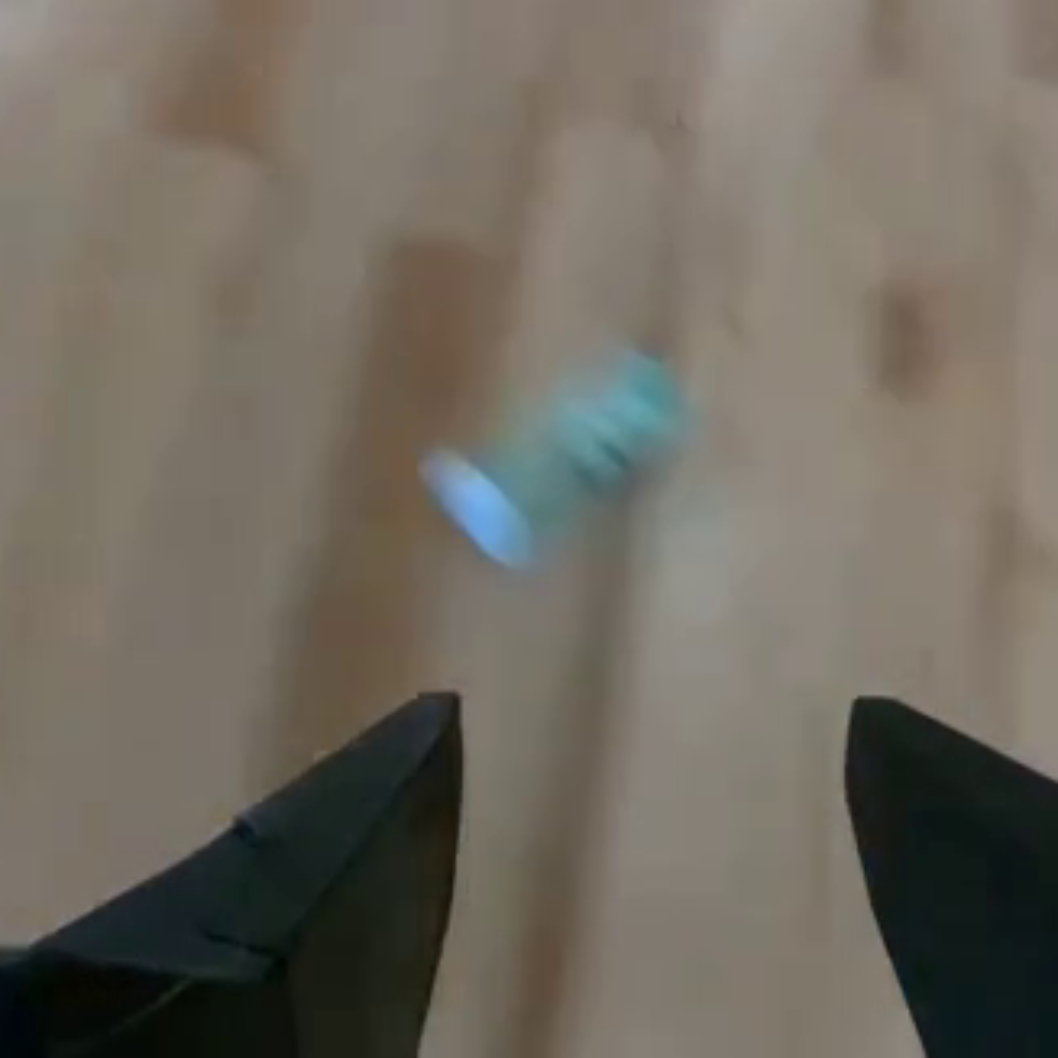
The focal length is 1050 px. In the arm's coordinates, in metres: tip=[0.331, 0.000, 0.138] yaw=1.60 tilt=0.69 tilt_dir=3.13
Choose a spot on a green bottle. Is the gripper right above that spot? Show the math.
Green bottle: pixel (558, 461)
Going straight down, the gripper lands at: (602, 853)
Offset right in the image ≈ -0.011 m
Offset up in the image ≈ 0.096 m
Image right, in the arm's axes = (cos(yaw), sin(yaw)) = (cos(1.60), sin(1.60)) = (-0.029, 1.000)
Image up, in the arm's axes = (-sin(yaw), cos(yaw)) = (-1.000, -0.029)
Move = offset right * image right + offset up * image up = -0.011 * (-0.029, 1.000) + 0.096 * (-1.000, -0.029) = (-0.096, -0.014) m
Target = tip + move = (0.331, 0.000) + (-0.096, -0.014) = (0.235, -0.014) m
Distance to move = sqrt((-0.096)^2 + (-0.014)^2) = 0.097 m
Lined up (within 0.02 m)? 0.097 >= 0.02, so no
